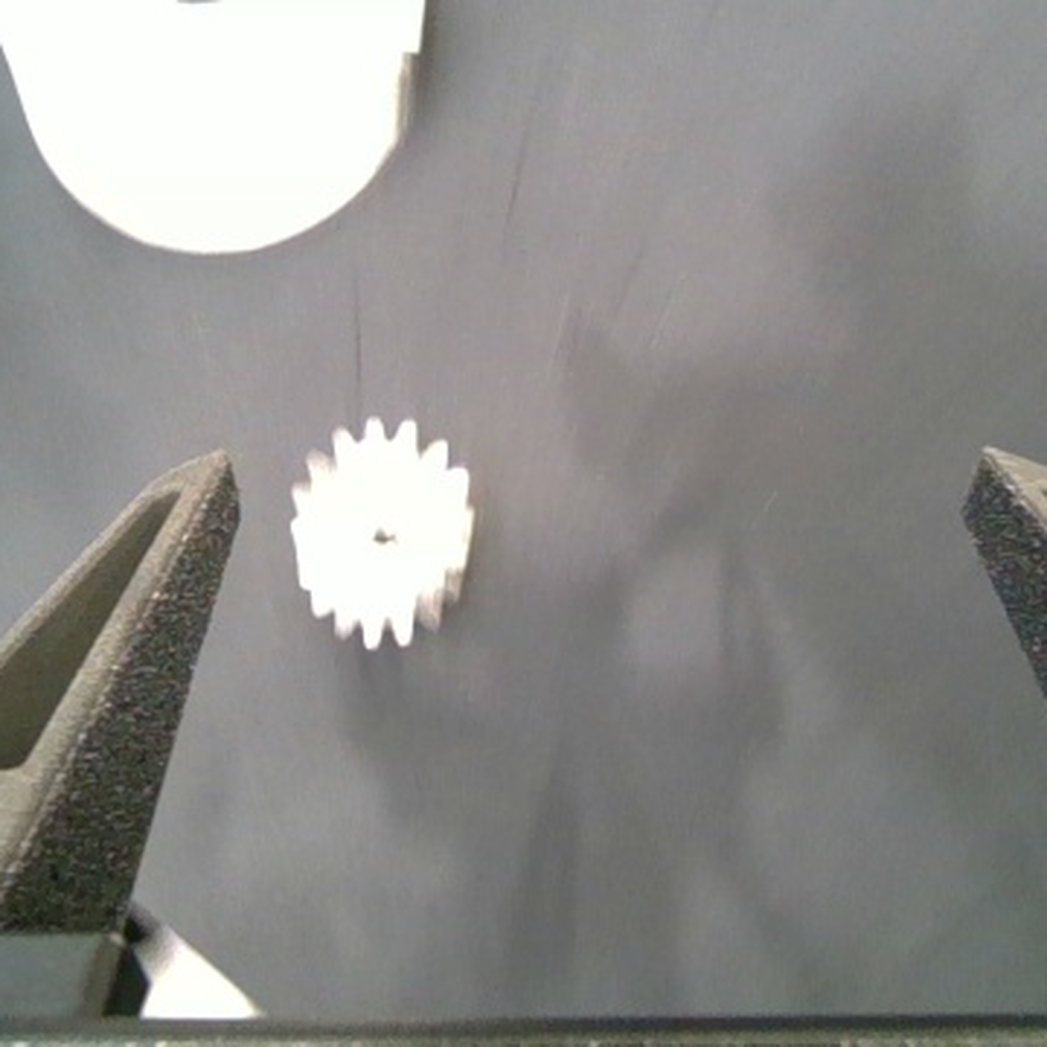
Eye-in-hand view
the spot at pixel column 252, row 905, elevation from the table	0.0 cm
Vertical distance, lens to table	29.2 cm
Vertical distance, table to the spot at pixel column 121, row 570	19.3 cm
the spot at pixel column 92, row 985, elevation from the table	23.2 cm
